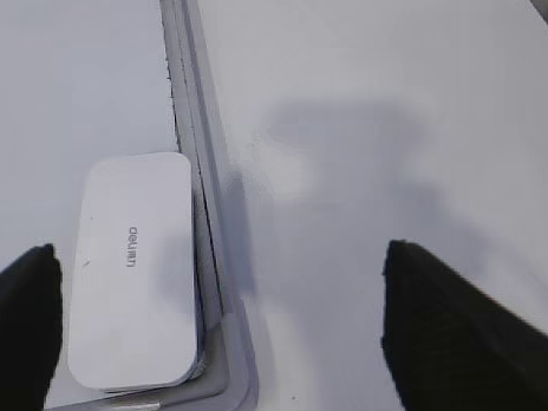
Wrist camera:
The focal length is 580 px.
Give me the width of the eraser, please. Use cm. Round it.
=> 6
